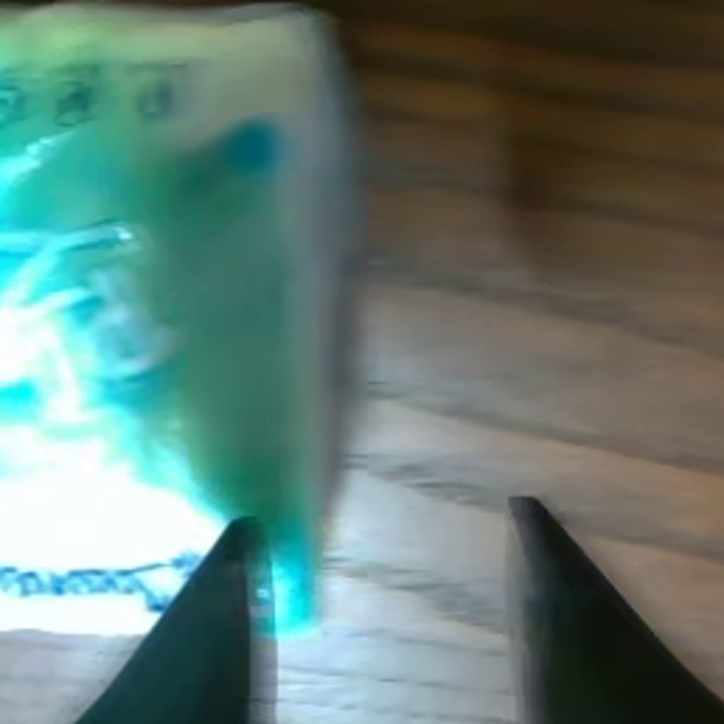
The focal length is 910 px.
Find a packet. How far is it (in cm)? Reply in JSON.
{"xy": [77, 155], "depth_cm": 8.8}
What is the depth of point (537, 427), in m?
0.131
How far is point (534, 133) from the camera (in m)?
0.119
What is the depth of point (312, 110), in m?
0.093
